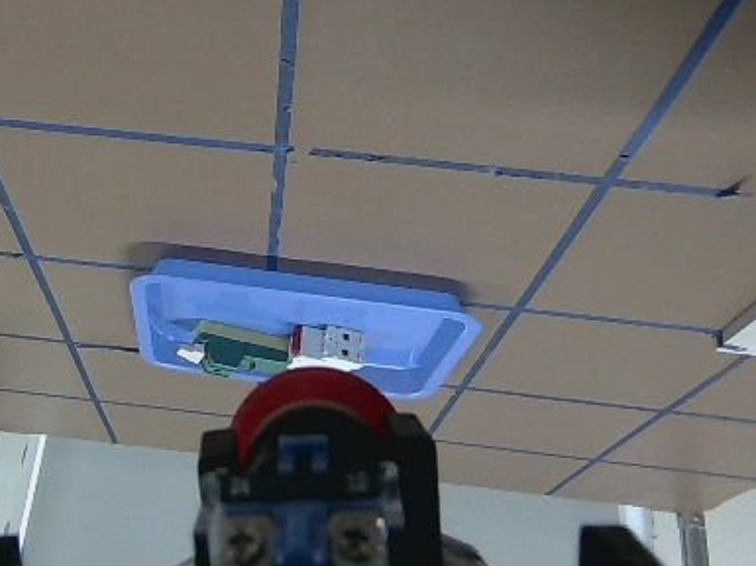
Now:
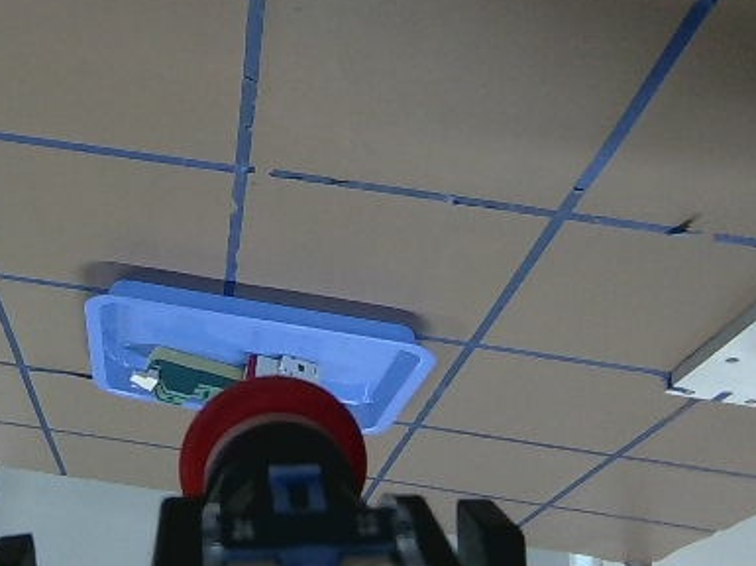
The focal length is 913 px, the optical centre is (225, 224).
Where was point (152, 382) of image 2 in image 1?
[198, 355]
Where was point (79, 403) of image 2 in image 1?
[127, 376]
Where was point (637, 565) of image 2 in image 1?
[688, 514]
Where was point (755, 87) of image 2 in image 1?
out of view
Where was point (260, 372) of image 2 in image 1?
[304, 344]
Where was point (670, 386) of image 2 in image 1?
[721, 343]
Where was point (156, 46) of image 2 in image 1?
[191, 34]
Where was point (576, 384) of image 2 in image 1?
[624, 344]
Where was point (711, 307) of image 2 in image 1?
out of view
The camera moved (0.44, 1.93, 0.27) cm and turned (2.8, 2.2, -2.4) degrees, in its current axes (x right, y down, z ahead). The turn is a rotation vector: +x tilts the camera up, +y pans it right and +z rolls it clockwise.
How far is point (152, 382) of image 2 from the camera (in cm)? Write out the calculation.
Same point in image 1: (198, 355)
Lens distortion: small
Without the rotation = (198, 355) rotated by (-2.8, -2.2, 2.4) degrees = (156, 399)
Disparity in y = 399 − 382 = 17 px
Pixels from centre = 399 − 224 = 175 px
Depth = (focal length × move down − pixels from centre × move ahead) / disparity = (913 × 1.93 − 175 × 0.27) / 17 = (1762.09 − 47.25) / 17 = 1714.84 / 17 = 100.9 cm
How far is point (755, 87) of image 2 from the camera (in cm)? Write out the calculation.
Same point in image 1: out of view, so can't triangulate
Depth ≈ 52.4 cm
